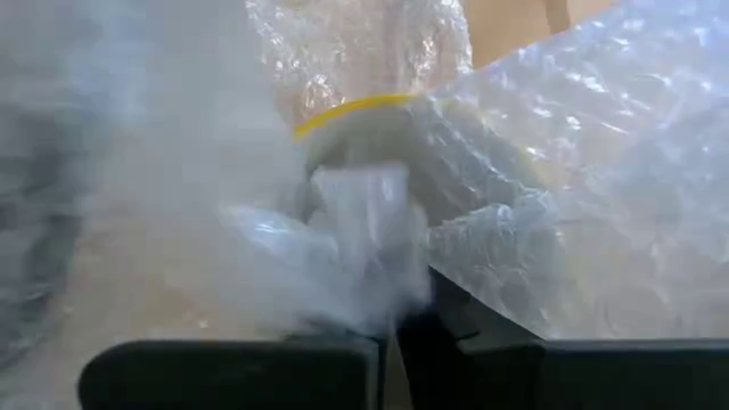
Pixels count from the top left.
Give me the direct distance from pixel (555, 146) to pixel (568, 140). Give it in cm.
0.9 centimeters
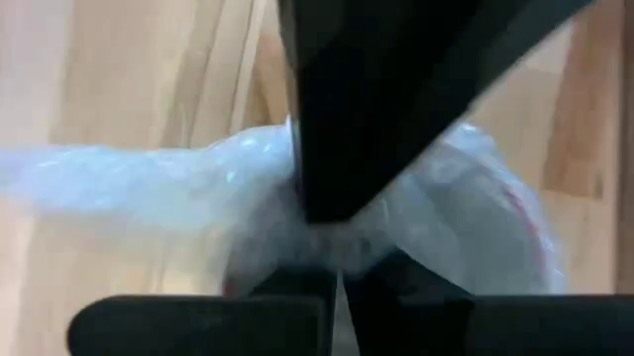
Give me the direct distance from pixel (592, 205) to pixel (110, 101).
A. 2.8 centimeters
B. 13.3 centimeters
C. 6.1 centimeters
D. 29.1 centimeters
D
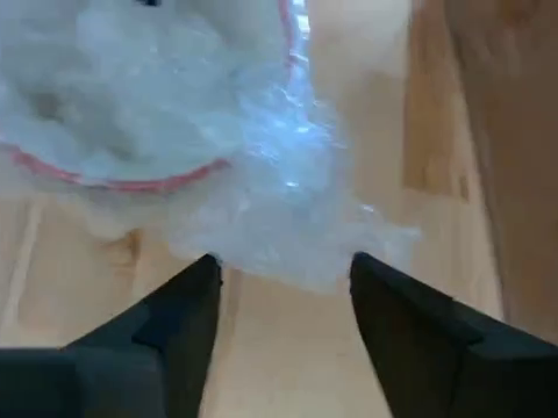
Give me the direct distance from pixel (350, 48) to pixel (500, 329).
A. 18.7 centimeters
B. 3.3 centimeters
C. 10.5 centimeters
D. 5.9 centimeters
A
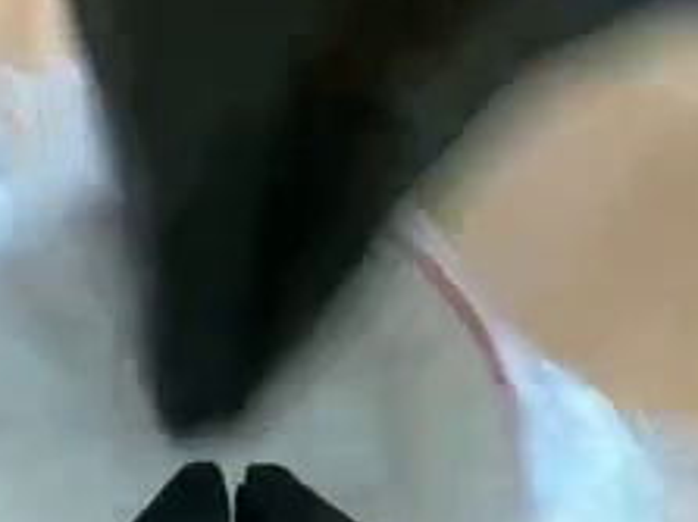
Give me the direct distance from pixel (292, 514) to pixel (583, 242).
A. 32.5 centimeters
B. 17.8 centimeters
B
